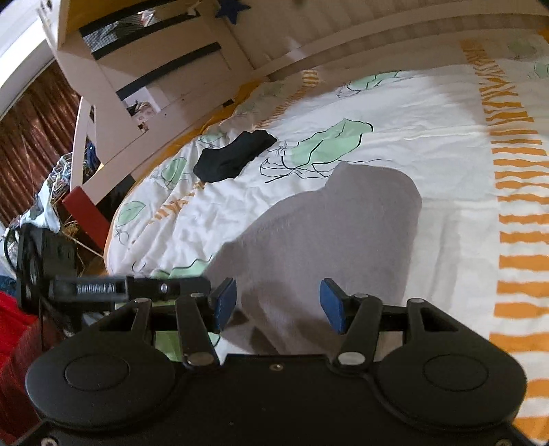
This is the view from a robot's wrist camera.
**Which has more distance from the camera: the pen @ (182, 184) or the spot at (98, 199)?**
No pen in view, so I can't say.

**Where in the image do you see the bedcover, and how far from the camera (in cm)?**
(446, 137), 34.8 centimetres

